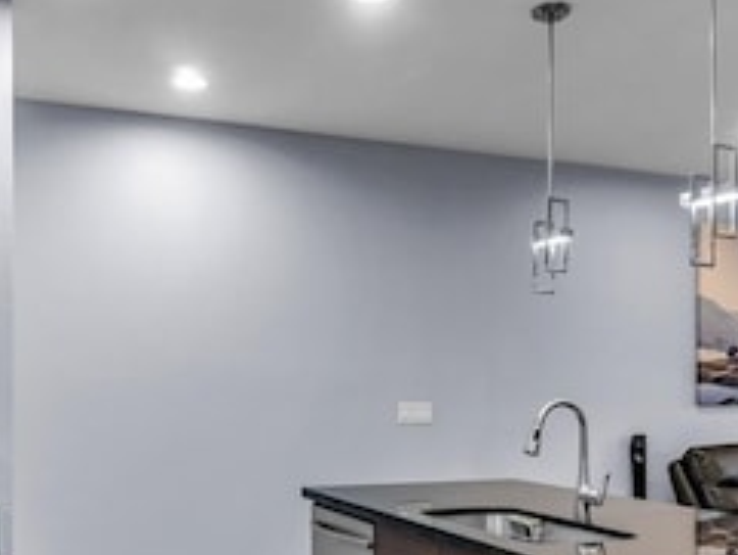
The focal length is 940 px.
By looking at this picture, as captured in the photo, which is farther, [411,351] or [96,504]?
[411,351]

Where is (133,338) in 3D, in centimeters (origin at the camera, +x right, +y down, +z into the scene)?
(-123, 33, 486)

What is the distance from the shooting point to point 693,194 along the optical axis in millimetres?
3540

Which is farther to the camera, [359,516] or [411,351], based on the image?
[411,351]

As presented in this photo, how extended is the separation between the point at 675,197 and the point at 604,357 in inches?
48.7

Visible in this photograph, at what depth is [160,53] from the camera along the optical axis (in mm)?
4138

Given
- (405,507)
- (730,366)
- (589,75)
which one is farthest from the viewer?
(730,366)

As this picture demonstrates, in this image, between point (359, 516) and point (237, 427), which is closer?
point (359, 516)

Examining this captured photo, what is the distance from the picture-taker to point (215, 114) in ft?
16.6

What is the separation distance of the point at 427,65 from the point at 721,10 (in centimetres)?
125

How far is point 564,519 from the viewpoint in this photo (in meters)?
2.98

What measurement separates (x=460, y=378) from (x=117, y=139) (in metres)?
2.40

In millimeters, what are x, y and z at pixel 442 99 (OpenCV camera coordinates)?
(365, -873, 4830)

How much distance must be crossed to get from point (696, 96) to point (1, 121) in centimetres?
324

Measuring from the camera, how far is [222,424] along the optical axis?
16.4ft

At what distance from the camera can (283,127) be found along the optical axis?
530 cm

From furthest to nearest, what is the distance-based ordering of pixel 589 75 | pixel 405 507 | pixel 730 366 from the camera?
1. pixel 730 366
2. pixel 589 75
3. pixel 405 507

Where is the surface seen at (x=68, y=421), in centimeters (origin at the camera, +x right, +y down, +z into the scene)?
(-151, 74, 466)

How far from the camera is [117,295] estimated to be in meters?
4.84

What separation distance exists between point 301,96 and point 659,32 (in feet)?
5.69

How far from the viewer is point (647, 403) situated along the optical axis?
626 centimetres

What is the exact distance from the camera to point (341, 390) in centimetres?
533

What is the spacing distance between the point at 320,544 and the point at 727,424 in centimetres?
386
